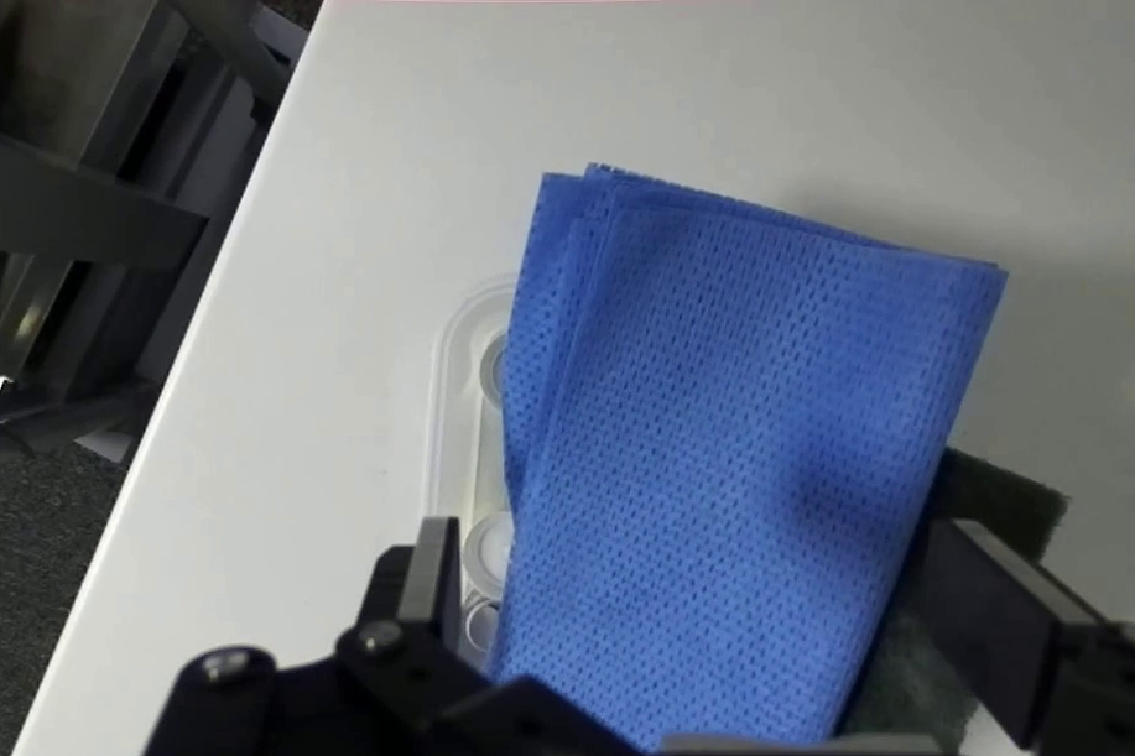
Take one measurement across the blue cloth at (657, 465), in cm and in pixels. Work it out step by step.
Real span ≈ 11.9 cm
Endpoints: (505, 427), (912, 530)
Span in pixels = √((912 - 505)² + (530 - 427)²) = 420 px
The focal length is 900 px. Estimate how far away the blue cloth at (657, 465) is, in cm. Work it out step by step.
Depth = focal length × real span / span in pixels = 900 × 11.9 / 420 = 25.5 cm
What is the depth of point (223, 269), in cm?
30.3
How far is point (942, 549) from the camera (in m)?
0.161
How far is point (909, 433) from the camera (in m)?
0.214
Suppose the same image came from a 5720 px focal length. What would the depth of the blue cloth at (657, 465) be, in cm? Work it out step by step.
Depth = focal length × real span / span in pixels = 5720 × 11.9 / 420 = 162.1 cm
